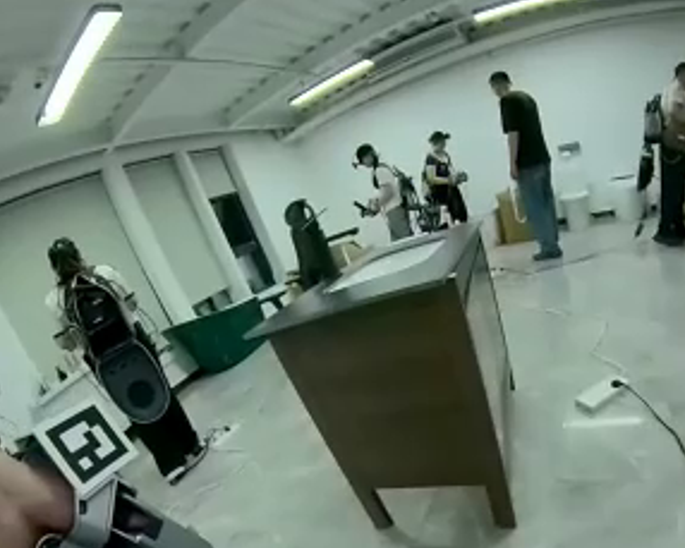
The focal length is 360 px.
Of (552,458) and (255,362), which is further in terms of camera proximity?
(255,362)

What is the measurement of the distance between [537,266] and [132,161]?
161.20 inches

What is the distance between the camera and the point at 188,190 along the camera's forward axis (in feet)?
14.476

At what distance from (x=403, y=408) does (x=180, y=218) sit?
4157 millimetres

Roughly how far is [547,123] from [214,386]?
461.4 centimetres

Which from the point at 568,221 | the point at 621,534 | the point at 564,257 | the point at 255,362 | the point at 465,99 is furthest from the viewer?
the point at 465,99

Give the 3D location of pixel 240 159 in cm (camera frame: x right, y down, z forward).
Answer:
(-130.5, -150.3, 491.9)

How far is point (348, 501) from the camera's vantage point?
112.7 centimetres

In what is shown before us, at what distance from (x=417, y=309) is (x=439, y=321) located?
4.7 cm

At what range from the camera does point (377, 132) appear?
4949 millimetres

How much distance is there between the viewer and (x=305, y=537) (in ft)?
3.393

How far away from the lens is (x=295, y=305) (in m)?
0.961

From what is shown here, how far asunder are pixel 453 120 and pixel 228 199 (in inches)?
114.39

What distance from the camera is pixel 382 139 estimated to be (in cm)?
494.0

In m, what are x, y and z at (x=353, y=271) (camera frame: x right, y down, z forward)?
(0.031, -0.008, 1.119)

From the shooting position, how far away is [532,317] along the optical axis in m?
2.008

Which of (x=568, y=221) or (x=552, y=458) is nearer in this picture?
(x=552, y=458)

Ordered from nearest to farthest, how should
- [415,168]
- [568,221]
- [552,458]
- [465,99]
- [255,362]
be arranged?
[552,458] → [255,362] → [568,221] → [465,99] → [415,168]

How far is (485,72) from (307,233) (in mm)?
4197

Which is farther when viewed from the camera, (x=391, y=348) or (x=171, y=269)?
(x=171, y=269)

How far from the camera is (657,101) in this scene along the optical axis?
2343 mm

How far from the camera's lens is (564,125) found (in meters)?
3.929

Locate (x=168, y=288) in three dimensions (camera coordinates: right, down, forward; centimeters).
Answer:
(-183.9, 7.6, 387.4)
